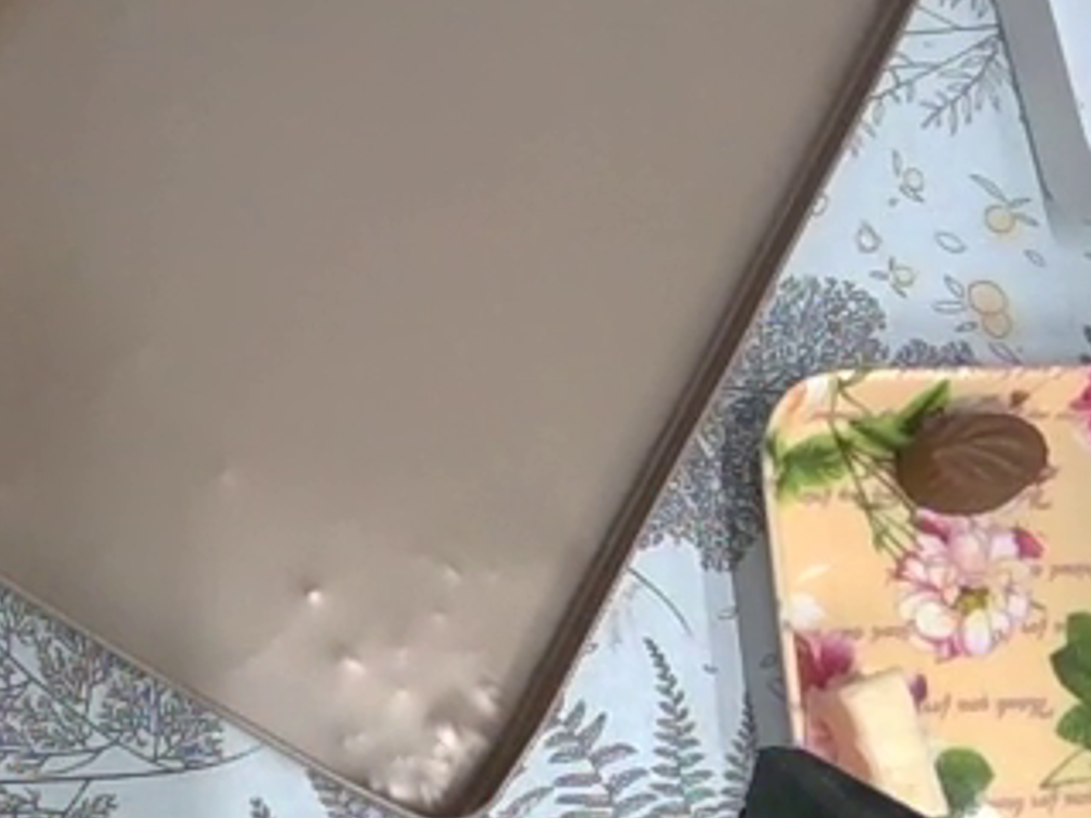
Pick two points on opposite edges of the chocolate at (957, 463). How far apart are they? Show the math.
Actual span ≈ 3.8 cm
Endpoints: (897, 463), (1048, 463)
Span in pixels = 1048 − 897 = 151 px
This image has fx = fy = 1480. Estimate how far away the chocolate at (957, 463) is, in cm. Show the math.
Distance = focal length × actual span ÷ span in pixels = 1480 × 3.8 ÷ 151 = 37.2 cm
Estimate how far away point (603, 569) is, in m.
0.355
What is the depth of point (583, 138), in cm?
37.7
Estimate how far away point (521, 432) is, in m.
0.360
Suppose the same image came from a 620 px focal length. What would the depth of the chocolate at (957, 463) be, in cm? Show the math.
Distance = focal length × actual span ÷ span in pixels = 620 × 3.8 ÷ 151 = 15.6 cm
